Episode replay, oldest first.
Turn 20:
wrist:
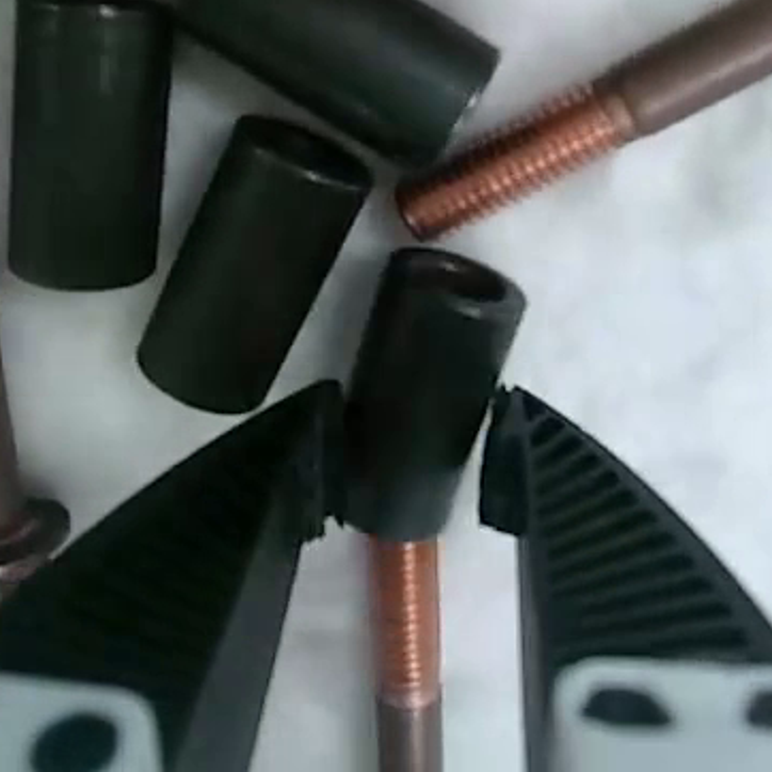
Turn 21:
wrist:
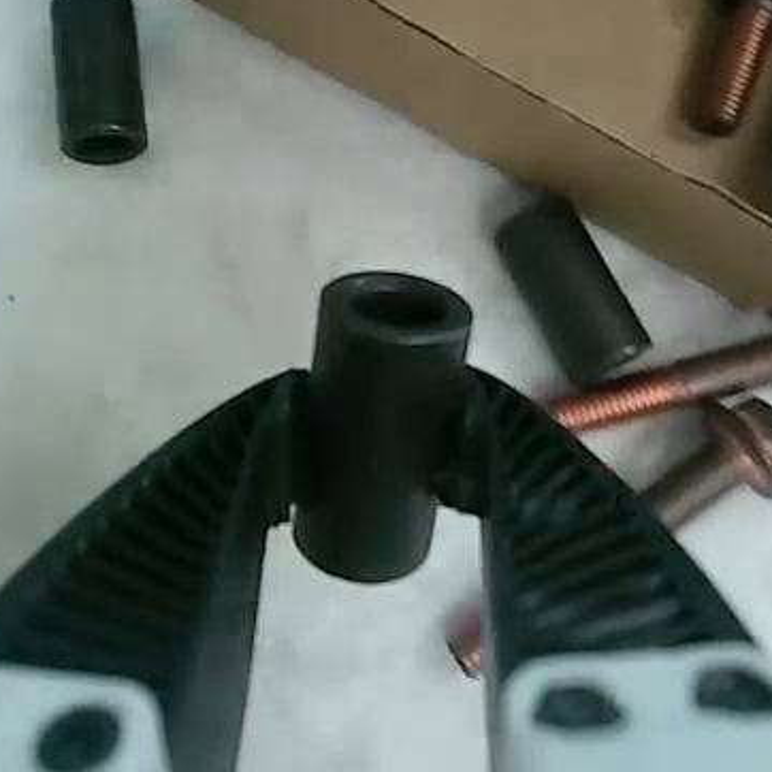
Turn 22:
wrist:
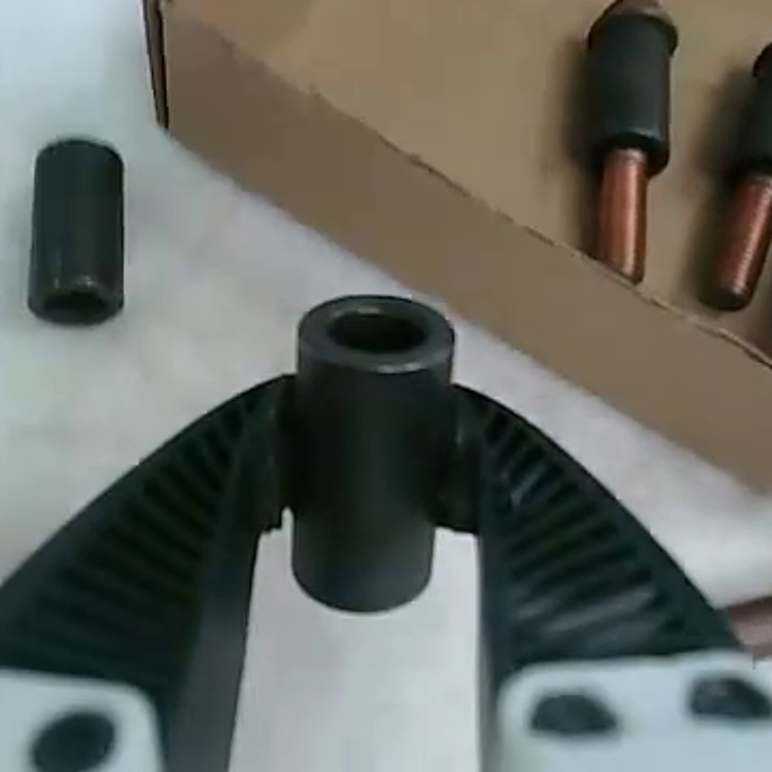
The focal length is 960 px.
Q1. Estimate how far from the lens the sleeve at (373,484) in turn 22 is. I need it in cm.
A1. Approx. 11.7 centimetres

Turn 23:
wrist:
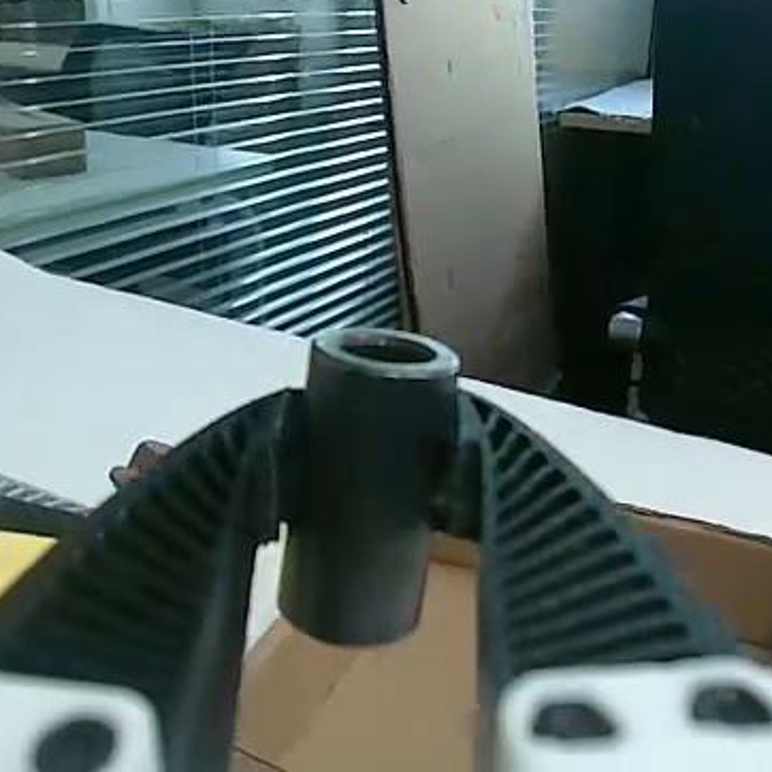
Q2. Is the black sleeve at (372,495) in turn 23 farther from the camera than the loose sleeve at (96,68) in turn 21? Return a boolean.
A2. False

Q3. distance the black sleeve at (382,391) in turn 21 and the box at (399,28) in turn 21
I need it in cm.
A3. Approx. 8.9 centimetres

